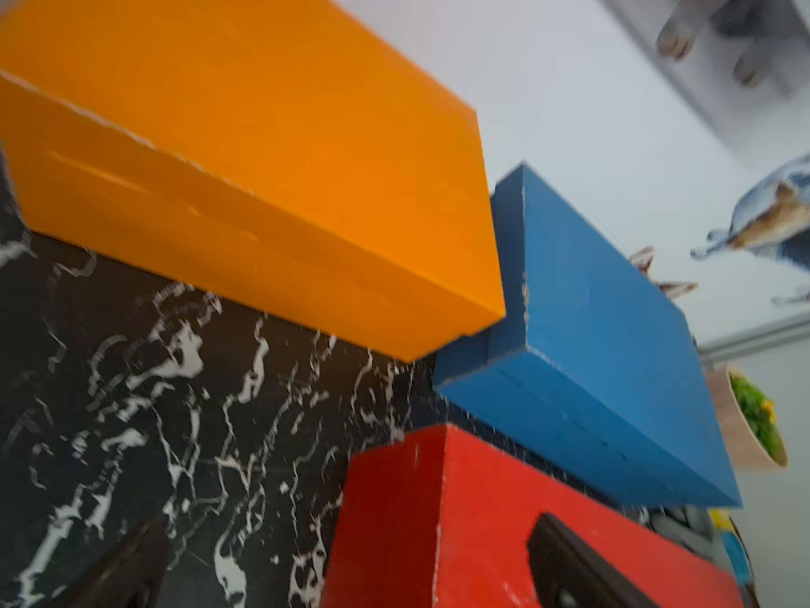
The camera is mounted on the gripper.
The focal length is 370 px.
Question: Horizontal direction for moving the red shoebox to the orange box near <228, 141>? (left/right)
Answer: left

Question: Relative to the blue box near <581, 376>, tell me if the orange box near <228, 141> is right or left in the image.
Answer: left

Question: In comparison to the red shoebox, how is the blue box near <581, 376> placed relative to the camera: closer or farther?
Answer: farther

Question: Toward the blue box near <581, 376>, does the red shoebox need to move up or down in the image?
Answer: up

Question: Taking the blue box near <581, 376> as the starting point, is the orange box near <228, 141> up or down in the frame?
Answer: up

